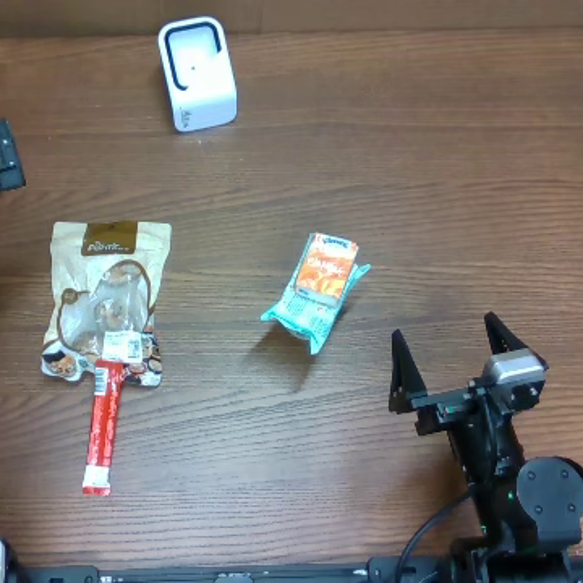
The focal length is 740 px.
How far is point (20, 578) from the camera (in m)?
0.703
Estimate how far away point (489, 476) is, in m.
0.678
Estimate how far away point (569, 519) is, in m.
0.582
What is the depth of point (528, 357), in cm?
70.3
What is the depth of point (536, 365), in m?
0.696
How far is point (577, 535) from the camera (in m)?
0.577
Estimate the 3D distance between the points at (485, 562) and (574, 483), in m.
0.111
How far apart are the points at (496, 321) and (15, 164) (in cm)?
49.2
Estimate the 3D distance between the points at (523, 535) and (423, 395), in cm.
14.3
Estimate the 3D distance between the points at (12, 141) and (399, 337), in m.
0.418
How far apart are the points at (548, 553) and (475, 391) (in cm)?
16.0
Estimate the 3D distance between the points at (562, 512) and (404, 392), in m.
0.164
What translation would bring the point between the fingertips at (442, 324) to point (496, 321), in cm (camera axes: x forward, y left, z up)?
-1.2, -4.9, 0.4
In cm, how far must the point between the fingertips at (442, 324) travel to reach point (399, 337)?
5.2
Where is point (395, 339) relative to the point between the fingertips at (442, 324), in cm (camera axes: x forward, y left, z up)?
-0.9, 5.0, -1.4
